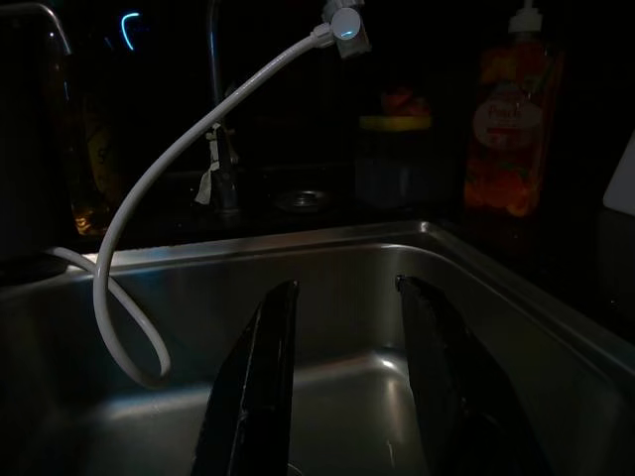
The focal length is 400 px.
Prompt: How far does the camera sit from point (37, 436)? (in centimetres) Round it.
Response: About 43 centimetres.

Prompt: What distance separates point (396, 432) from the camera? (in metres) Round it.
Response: About 0.47 metres.

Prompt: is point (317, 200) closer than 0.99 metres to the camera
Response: Yes.

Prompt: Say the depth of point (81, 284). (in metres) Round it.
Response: About 0.45 metres.

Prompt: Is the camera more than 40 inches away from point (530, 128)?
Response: No.

